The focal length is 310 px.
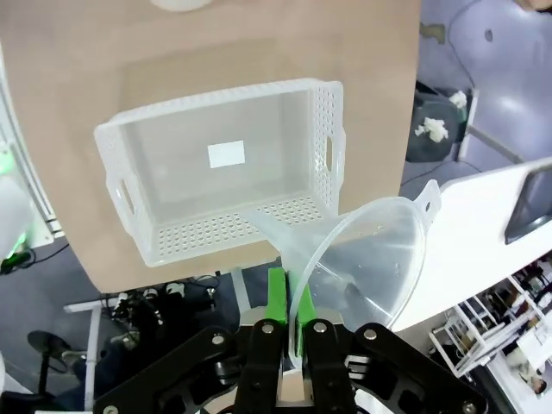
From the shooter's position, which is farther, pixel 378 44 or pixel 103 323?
pixel 103 323

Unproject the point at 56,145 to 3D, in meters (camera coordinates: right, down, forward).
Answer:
(-0.304, -0.091, 0.345)

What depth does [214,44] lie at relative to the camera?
1.127 feet

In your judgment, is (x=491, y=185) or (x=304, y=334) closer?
(x=304, y=334)

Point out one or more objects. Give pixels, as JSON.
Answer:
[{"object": "clear funnel", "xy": [379, 250]}]

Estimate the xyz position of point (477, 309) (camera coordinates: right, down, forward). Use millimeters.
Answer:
(2236, 1096, 2874)

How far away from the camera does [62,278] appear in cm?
145.2

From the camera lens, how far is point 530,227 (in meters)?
0.885

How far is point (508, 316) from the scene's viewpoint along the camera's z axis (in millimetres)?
2764

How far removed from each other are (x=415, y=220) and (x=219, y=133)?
31.9 centimetres

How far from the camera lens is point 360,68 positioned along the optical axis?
41.2cm

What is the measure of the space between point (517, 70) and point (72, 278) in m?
3.020

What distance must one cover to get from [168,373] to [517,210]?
1.048 m

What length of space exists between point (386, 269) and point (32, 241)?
0.695 metres

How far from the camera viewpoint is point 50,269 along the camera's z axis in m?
1.402

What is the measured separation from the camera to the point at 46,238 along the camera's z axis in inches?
21.24

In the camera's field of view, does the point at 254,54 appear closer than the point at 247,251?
Yes

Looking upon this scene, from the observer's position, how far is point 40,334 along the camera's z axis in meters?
1.630
